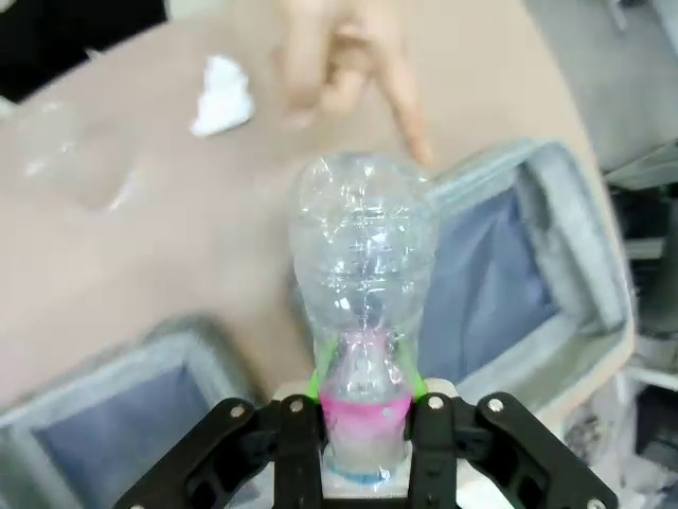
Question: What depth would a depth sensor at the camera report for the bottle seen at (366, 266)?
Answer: 10.4cm

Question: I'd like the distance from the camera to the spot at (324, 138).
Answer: 34.9cm

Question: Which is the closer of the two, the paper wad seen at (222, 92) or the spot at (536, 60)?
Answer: the paper wad seen at (222, 92)

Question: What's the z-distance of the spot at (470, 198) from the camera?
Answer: 36.3cm

